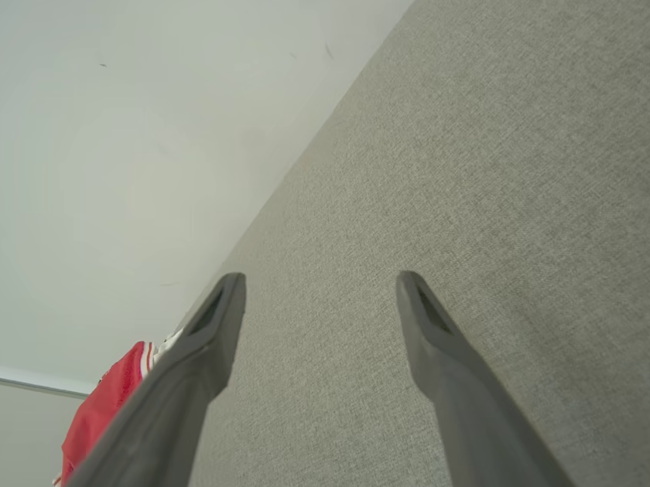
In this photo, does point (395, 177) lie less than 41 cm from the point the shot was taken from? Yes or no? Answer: Yes
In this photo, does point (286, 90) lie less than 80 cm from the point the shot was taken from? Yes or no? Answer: Yes
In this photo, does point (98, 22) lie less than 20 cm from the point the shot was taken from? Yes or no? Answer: No
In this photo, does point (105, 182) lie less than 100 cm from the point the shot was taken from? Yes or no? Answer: Yes
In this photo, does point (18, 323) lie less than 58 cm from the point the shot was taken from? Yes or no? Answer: No
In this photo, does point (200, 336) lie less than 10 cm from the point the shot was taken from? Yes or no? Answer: Yes
